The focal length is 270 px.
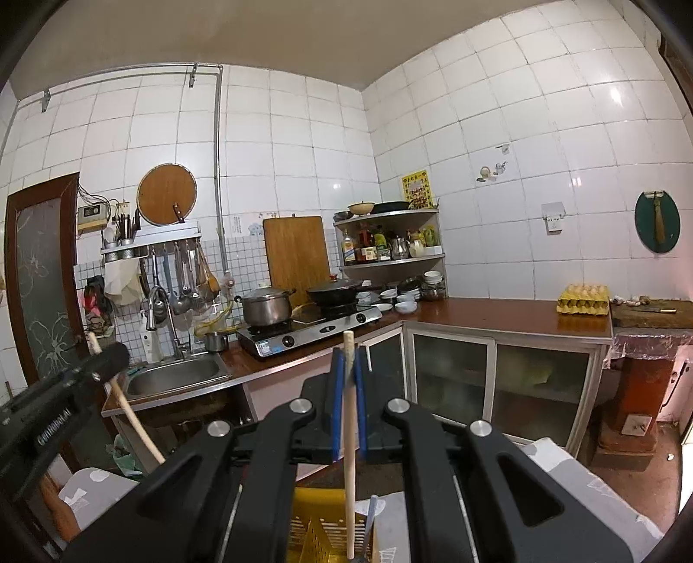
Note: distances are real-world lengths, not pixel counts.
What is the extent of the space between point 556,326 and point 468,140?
128.9 centimetres

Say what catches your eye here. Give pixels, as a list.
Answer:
- yellow basket (315, 533)

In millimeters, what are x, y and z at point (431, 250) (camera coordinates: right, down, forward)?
(577, -231, 1767)

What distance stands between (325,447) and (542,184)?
1.69 meters

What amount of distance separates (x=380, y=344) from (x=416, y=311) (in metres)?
0.36

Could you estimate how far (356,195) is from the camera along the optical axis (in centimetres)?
202.3

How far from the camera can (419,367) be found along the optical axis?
144.8 cm

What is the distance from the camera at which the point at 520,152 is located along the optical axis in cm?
121.1

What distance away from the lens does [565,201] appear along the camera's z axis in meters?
1.07

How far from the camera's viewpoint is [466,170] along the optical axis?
1.54 meters

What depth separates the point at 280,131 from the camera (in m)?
1.62

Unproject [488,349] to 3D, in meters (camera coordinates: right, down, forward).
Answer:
(0.633, 0.291, 1.060)

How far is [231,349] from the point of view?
4.206 feet

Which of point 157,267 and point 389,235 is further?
point 389,235

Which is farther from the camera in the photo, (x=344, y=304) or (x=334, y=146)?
(x=334, y=146)

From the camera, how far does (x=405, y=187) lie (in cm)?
196.9

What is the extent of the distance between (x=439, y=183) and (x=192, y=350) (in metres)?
1.90

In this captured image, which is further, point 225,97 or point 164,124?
point 225,97
